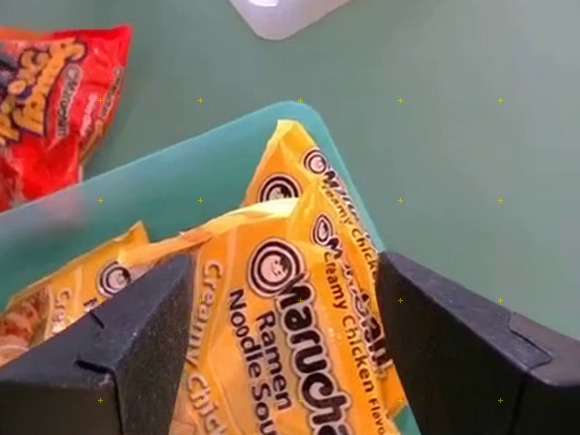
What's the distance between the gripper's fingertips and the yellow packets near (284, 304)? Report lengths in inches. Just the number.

3.6

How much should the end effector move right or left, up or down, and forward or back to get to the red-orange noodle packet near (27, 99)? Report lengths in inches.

6.0 left, 0.4 up and 8.3 forward

